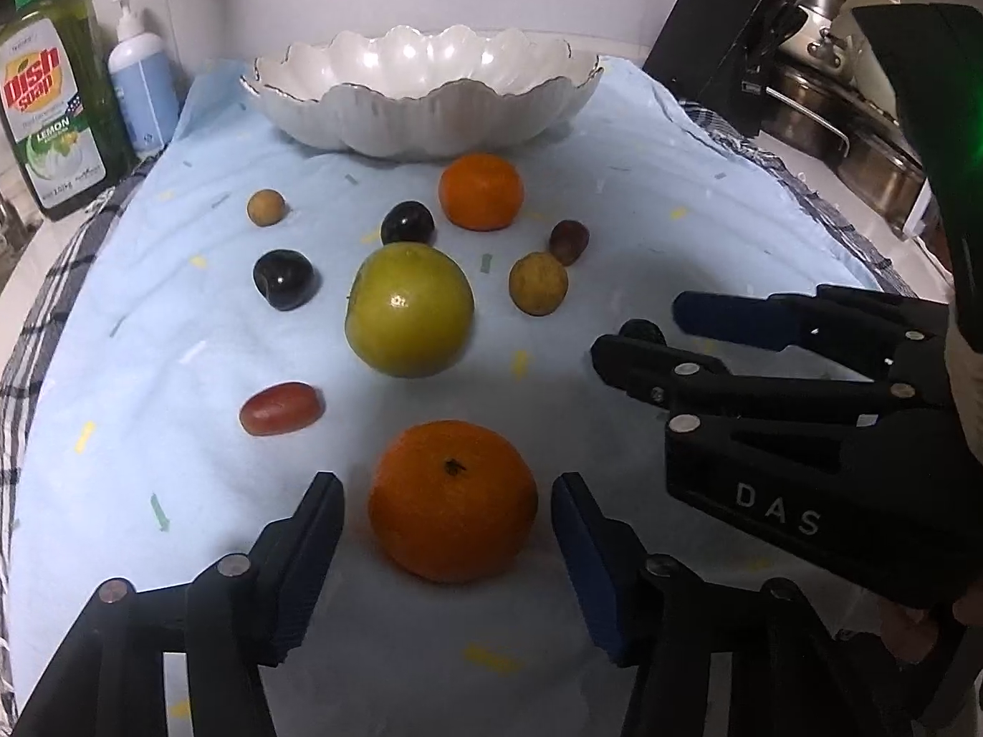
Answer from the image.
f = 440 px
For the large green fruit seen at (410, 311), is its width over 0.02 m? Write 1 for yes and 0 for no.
1
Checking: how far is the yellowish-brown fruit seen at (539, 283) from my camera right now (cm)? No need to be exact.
18 cm.
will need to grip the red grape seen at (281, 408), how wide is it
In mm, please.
17 mm.
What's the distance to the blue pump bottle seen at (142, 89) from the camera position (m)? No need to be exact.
0.27 m.
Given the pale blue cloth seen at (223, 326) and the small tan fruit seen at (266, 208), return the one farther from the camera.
The small tan fruit.
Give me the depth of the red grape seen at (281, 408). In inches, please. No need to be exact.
6 in.
